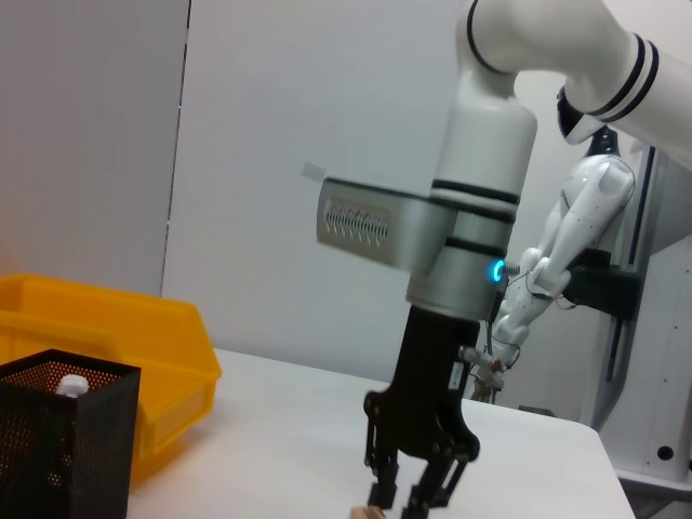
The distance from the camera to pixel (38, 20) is 24.6 inches.
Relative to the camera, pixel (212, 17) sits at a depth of 34.9 inches.
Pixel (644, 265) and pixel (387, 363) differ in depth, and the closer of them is pixel (387, 363).
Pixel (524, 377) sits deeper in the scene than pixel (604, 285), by 22.7 inches.
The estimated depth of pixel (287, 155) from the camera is 35.4 inches.
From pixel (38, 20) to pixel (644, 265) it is 70.7 inches.
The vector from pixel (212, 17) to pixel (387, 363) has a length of 20.7 inches.
